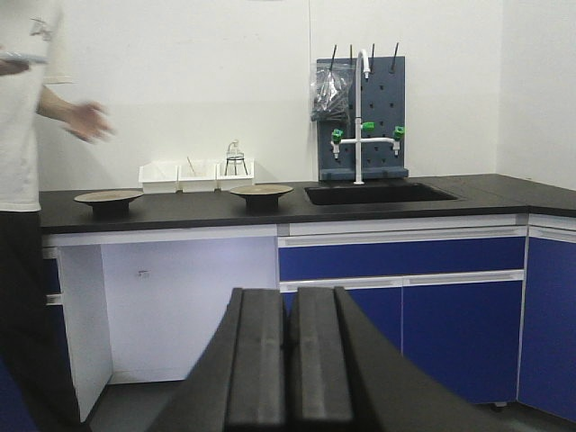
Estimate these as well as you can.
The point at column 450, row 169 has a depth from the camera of 84 in.
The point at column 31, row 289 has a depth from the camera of 47 in.
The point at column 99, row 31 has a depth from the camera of 77 in.
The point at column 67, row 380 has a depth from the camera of 51 in.
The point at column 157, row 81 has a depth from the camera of 78 in.
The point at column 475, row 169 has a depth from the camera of 84 in.
